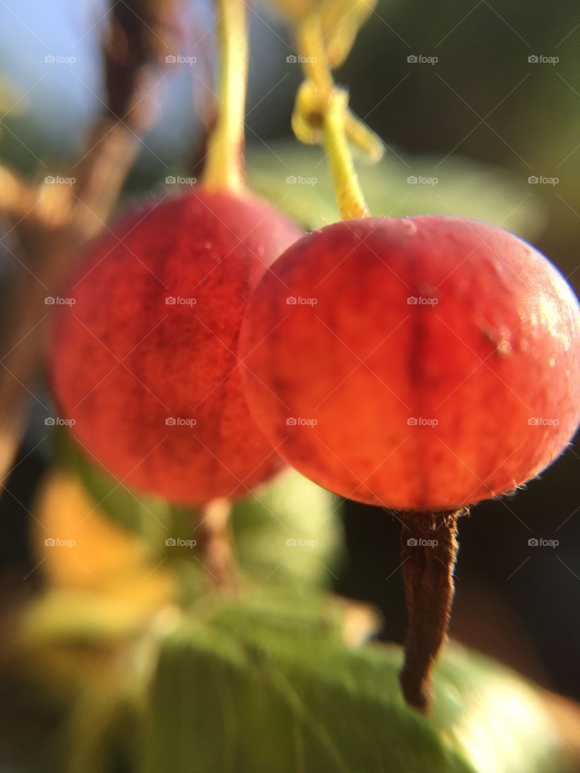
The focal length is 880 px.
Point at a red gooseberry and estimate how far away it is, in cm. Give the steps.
Location: (168, 345)
Endpoints: (152, 491), (192, 189)
Size in pixels = sqrt((192 - 152)^2 + (491 - 189)^2) = 305 px
Actual size: about 1.0 cm
Distance from the camera = focal length * actual size / size in pixels = 880 * 1.0 / 305 = 2.9 cm
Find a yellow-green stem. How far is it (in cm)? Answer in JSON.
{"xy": [342, 159], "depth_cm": 2.8}
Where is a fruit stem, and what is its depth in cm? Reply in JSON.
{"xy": [329, 120], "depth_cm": 3.0}
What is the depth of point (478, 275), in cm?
2.4
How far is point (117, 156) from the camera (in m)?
0.036
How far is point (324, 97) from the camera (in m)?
0.030
